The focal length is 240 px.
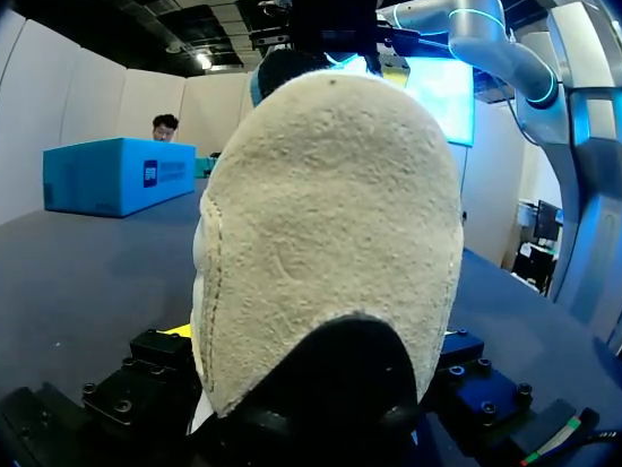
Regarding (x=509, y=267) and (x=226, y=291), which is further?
(x=509, y=267)

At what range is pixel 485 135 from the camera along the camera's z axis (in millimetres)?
1859

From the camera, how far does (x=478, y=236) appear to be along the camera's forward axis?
7.002 feet

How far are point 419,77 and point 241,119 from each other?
1764mm

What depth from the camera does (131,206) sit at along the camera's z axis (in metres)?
0.349

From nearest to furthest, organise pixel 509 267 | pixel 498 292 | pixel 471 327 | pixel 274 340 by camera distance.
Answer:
1. pixel 274 340
2. pixel 471 327
3. pixel 498 292
4. pixel 509 267

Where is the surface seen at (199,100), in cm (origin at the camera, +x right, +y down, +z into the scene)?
(-127.8, -152.8, 222.1)

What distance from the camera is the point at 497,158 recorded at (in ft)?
6.228

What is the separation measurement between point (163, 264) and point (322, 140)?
0.224 meters

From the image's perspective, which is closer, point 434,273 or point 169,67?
point 434,273

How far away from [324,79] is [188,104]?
9.863 feet

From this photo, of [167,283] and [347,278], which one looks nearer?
[347,278]

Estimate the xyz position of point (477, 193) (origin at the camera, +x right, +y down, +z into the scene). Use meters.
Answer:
(1.738, -0.403, 2.029)

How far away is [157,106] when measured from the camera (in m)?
2.004

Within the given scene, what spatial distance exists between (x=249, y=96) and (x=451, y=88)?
6.356 ft

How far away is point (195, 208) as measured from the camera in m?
0.448

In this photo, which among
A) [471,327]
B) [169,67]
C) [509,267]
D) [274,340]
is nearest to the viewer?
[274,340]

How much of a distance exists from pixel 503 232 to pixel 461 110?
1.689 metres

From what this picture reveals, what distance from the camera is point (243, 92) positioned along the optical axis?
2.156 metres

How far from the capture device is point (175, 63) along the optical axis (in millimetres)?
3436

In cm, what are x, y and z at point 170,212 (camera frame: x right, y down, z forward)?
(-27.2, -4.1, 40.4)

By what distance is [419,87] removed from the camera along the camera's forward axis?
1.347 metres

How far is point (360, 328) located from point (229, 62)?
5673 millimetres
